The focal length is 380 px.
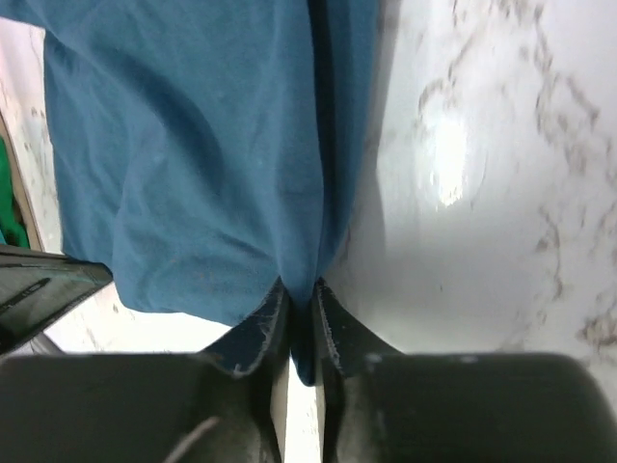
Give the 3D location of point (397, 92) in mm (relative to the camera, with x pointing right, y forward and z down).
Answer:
(27, 110, -41)

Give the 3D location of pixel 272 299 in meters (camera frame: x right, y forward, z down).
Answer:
(-0.011, 0.117, 0.021)

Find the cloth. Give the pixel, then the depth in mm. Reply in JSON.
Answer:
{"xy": [193, 164], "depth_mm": 168}

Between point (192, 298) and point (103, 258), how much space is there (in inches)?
3.79

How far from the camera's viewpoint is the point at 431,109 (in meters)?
0.105

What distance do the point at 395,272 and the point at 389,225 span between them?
0.017 meters

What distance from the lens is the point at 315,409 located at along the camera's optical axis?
6.93 inches

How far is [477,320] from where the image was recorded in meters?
0.113

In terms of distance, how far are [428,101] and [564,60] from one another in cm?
3.2

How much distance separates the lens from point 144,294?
0.710 feet

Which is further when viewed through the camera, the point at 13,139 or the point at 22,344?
the point at 13,139

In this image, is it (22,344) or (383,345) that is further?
(22,344)

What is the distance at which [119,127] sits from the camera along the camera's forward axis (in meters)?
0.213

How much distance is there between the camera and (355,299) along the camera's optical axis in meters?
0.143

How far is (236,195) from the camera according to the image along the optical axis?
16.1 cm

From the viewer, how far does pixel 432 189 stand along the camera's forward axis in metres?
0.111

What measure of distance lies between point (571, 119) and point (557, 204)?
0.79 inches

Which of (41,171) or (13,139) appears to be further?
(13,139)
